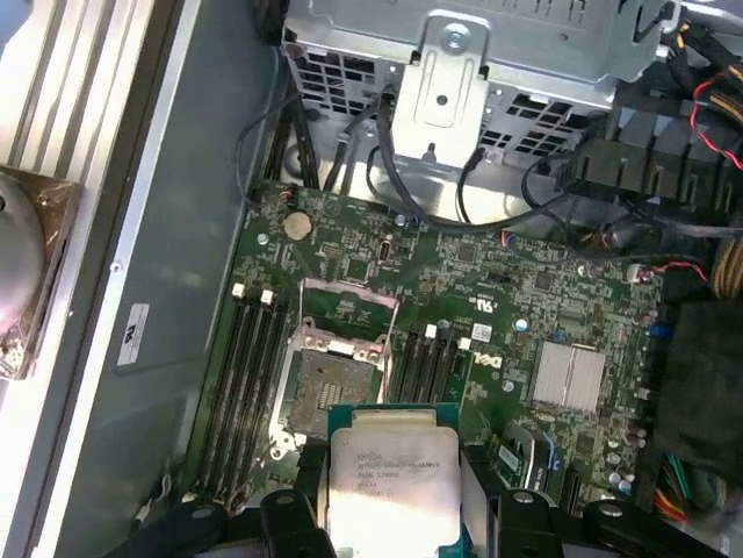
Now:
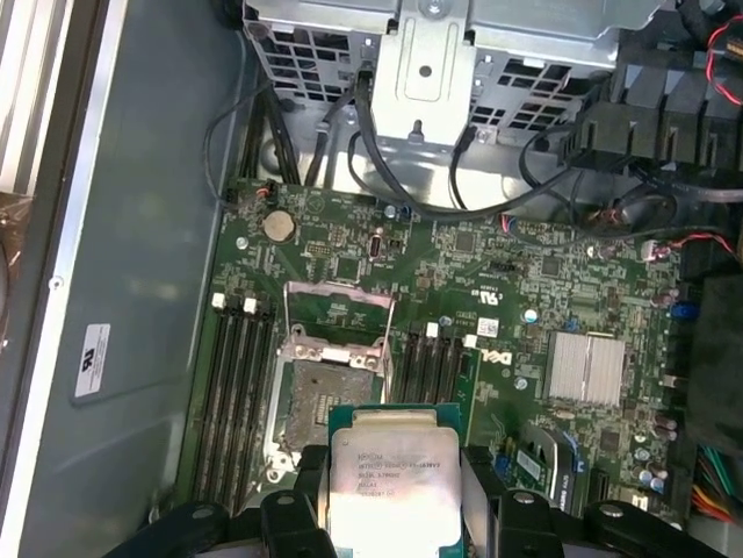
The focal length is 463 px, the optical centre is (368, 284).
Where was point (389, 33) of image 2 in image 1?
[412, 63]
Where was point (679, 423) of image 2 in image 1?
[648, 432]
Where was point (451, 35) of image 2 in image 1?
[467, 69]
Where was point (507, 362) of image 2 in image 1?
[497, 365]
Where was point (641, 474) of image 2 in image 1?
[611, 476]
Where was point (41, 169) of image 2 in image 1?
[109, 167]
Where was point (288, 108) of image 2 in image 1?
[313, 117]
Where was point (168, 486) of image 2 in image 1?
[180, 456]
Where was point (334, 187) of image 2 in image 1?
[350, 194]
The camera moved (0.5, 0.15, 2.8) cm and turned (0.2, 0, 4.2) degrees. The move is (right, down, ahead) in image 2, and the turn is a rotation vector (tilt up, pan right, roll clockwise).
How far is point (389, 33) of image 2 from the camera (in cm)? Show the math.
In image 1: (412, 63)
Lens distortion: small
With the camera's turn undone = (412, 63) rotated by (-0.2, 0, -4.2) degrees = (396, 62)
Disparity in y = 62 - 33 = 29 px
Pixels from centre = 62 - 284 = -222 px
Depth = (focal length · move down - pixels from centre · move ahead) / disparity = (463 · 0.15 - (-222) · 2.8) / 29 = (69.45 - (-621.6)) / 29 = 691.05 / 29 = 23.8 cm
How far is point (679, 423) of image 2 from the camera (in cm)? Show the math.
In image 1: (648, 432)
Lens distortion: small
With the camera's turn undone = (648, 432) rotated by (-0.2, 0, -4.2) degrees = (658, 413)
Disparity in x = 658 - 679 = -21 px
Pixels from centre = 658 - 368 = 290 px
Depth = (focal length · move right - pixels from centre · move ahead) / disparity = (463 · 0.5 - 290 · 2.8) / (-21) = (231.5 - 812) / (-21) = -580.5 / (-21) = 27.6 cm
